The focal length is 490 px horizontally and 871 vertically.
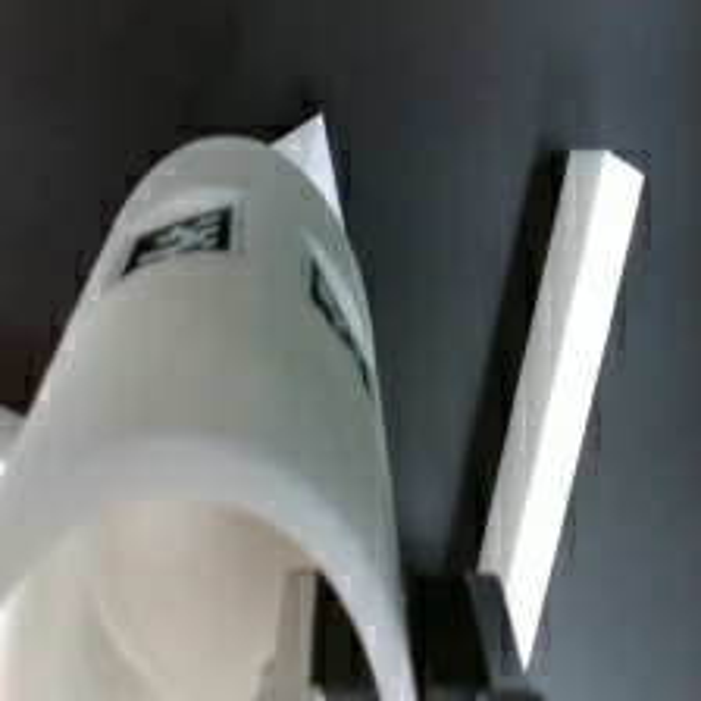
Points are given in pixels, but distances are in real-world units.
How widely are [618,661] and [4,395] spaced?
33.2 cm

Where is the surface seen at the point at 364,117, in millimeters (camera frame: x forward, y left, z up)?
(235, -4, 61)

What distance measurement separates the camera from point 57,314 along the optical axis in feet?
0.739

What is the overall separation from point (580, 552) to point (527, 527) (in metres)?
0.062

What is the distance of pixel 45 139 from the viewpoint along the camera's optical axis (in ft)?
0.711

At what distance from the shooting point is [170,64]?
220 millimetres

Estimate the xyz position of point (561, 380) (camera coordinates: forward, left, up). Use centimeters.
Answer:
(23.1, -9.6, -0.9)

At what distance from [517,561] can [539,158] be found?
113 millimetres

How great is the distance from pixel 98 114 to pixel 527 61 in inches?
7.86

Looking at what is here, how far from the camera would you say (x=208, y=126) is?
0.226 meters

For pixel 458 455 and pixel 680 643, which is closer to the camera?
pixel 458 455

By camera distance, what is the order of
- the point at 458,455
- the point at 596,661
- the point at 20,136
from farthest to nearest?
the point at 596,661
the point at 458,455
the point at 20,136

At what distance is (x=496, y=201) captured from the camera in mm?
248

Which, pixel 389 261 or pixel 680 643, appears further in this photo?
pixel 680 643

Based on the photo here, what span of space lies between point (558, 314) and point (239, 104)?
159 mm

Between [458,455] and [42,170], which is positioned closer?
[42,170]

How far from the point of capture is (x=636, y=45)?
24.9 cm

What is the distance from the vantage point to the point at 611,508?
277 mm

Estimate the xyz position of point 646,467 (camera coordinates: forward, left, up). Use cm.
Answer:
(27.7, -16.2, -3.9)

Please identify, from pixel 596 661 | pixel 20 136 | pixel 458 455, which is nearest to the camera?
pixel 20 136

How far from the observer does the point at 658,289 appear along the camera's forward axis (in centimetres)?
26.6

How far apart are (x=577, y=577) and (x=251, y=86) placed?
22.8cm

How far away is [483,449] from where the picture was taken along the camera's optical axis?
262 mm
